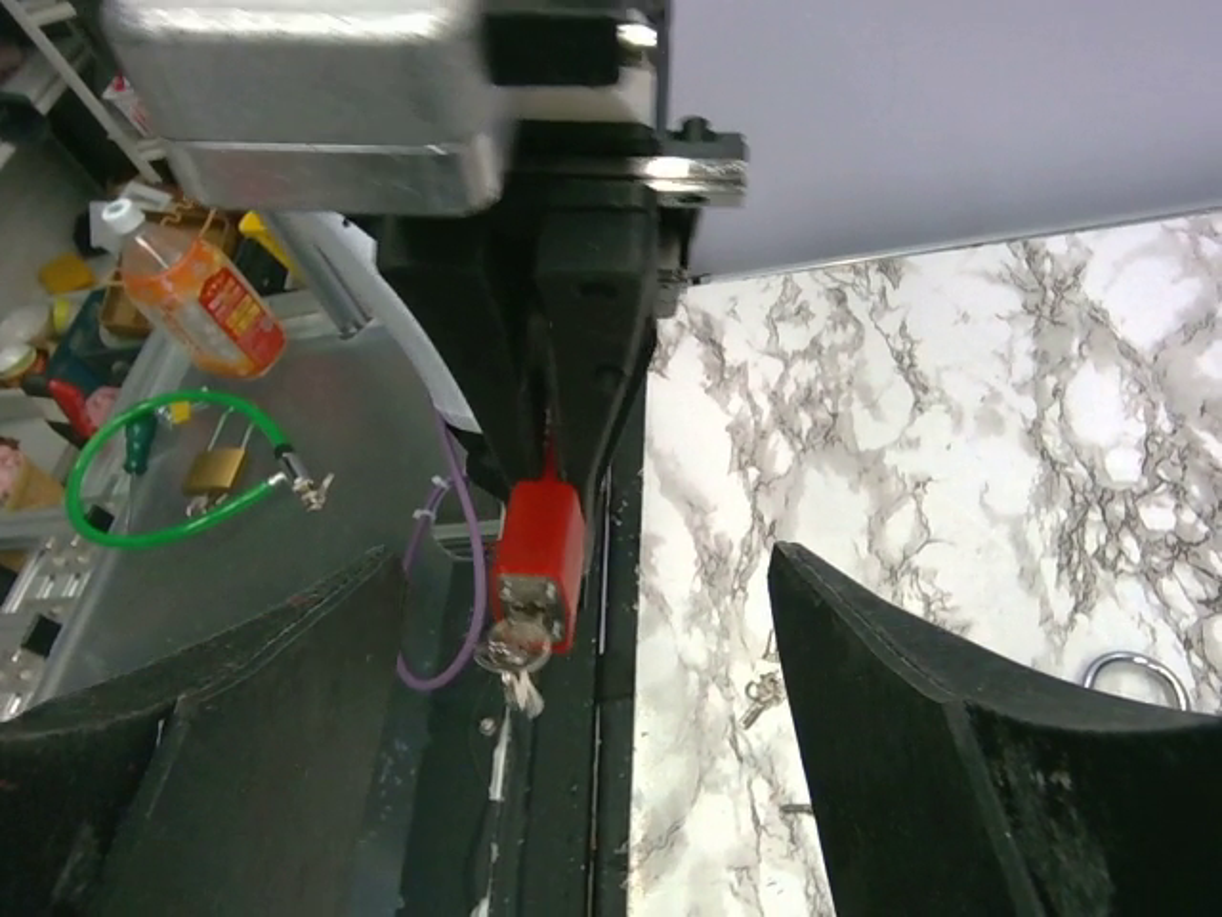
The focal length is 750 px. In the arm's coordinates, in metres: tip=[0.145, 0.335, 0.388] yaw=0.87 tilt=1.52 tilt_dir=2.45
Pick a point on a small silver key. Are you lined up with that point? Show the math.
Small silver key: at (766, 692)
Going straight down, the gripper lands at: (739, 869)
Offset right in the image ≈ 0.029 m
Offset up in the image ≈ 0.105 m
Image right, in the arm's axes = (cos(yaw), sin(yaw)) = (cos(0.87), sin(0.87)) = (0.645, 0.764)
Image up, in the arm's axes = (-sin(yaw), cos(yaw)) = (-0.764, 0.645)
Move = offset right × image right + offset up × image up = 0.029 × (0.645, 0.764) + 0.105 × (-0.764, 0.645) = (-0.062, 0.090) m
New position = tip + move = (0.145, 0.335) + (-0.062, 0.090) = (0.083, 0.425) m
Distance to move = √((-0.062)² + 0.090²) = 0.109 m
Lined up (within 0.02 m)? 0.109 ≥ 0.02, so no
